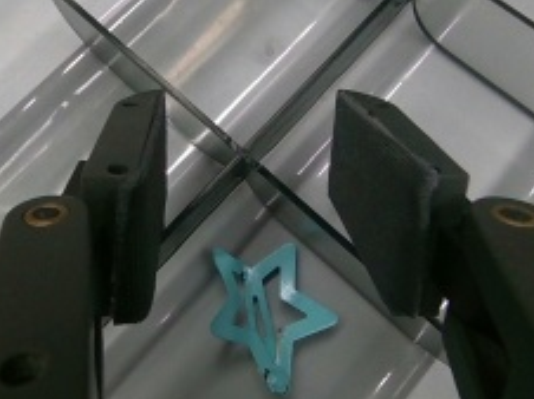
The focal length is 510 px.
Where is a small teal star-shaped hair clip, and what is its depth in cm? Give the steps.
Position in the image: (272, 345)
Endpoints: (213, 251), (302, 336)
Size in pixels = sqrt((302 - 213)^2 + (336 - 251)^2) = 123 px
Real size: about 2.5 cm
Depth = focal length * real size / size in pixels = 510 * 2.5 / 123 = 10.4 cm
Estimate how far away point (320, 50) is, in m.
0.130
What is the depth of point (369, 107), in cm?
7.6
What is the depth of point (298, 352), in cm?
10.9
